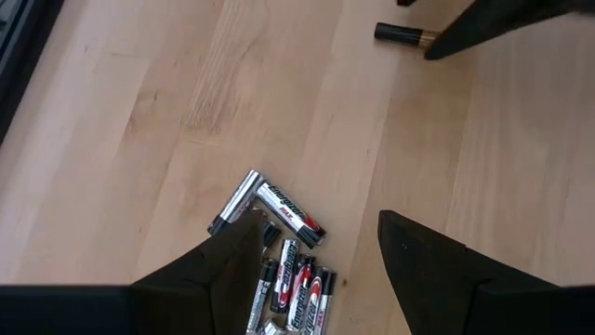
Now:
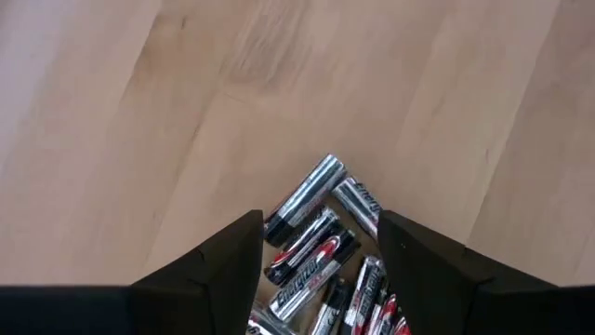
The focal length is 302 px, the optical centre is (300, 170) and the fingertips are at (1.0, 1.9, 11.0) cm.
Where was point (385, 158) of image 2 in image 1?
[295, 166]
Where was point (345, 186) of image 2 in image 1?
[263, 189]
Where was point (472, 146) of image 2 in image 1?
[356, 148]
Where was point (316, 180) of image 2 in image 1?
[245, 188]
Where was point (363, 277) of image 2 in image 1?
[284, 255]
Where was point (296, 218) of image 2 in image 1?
[232, 217]
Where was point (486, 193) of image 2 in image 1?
[371, 180]
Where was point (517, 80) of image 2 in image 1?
[381, 100]
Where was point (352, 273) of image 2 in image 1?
[277, 253]
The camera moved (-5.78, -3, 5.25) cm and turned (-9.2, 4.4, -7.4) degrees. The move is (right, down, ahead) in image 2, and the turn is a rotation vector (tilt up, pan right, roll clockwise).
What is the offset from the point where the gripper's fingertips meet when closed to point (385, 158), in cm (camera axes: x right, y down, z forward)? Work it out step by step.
In image 1: (295, 166)
Lens distortion: small
With the camera's turn undone = (295, 166) rotated by (9.2, -4.4, 7.4) degrees = (275, 115)
Shift in x = 275 - 385 = -110 px
Pixels from centre = 275 - 300 = -25 px
Depth = (focal length × move right - pixels from centre × move ahead) / shift = (302 × (-5.78) - (-25) × 5.25) / (-110) = (-1745.56 - (-131.25)) / (-110) = -1614.31 / (-110) = 14.7 cm
Right of the camera = (x - centre x) × depth / focal length = (385 - 300) × 14.7 / 302 = 4.1 cm
Down from the camera = (y - centre y) × depth / focal length = (158 - 170) × 14.7 / 302 = -0.6 cm
Offset = (right, down, depth) - fingertips = (4.1, -0.6, 14.7) - (1.0, 1.9, 11.0) = (3.1, -2.5, 3.7) cm
Between the fingers? no
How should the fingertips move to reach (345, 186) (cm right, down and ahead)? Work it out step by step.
In image 1: (263, 189)
Lens distortion: small
With the camera's turn undone = (263, 189) rotated by (9.2, -4.4, 7.4) degrees = (240, 134)
Shift in x = 240 - 345 = -105 px
Pixels from centre = 240 - 300 = -60 px
Depth = (focal length × move right - pixels from centre × move ahead) / shift = (302 × (-5.78) - (-60) × 5.25) / (-105) = (-1745.56 - (-315)) / (-105) = -1430.56 / (-105) = 13.6 cm
Right of the camera = (x - centre x) × depth / focal length = (345 - 300) × 13.6 / 302 = 2.0 cm
Down from the camera = (y - centre y) × depth / focal length = (186 - 170) × 13.6 / 302 = 0.7 cm
Offset = (right, down, depth) - fingertips = (2.0, 0.7, 13.6) - (1.0, 1.9, 11.0) = (1.0, -1.2, 2.6) cm
Between the fingers? no
